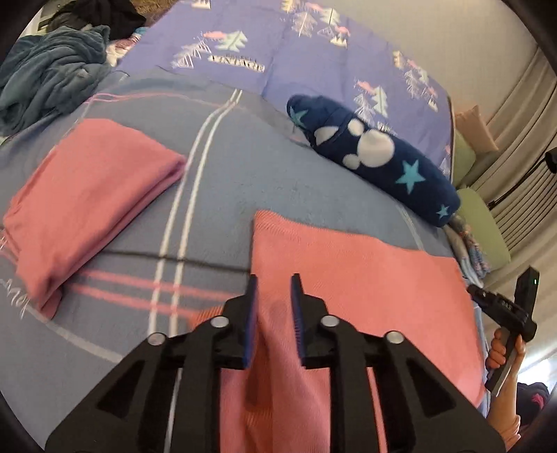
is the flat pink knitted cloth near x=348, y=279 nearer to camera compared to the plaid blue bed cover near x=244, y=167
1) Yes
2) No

1

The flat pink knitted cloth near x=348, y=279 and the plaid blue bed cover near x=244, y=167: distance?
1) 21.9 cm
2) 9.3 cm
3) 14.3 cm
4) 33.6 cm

3

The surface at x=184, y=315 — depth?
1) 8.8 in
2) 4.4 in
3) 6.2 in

2

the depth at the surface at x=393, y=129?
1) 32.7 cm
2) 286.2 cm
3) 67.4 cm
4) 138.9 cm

3

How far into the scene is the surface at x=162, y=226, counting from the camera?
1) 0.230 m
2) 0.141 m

2

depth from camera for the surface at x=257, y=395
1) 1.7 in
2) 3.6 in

2

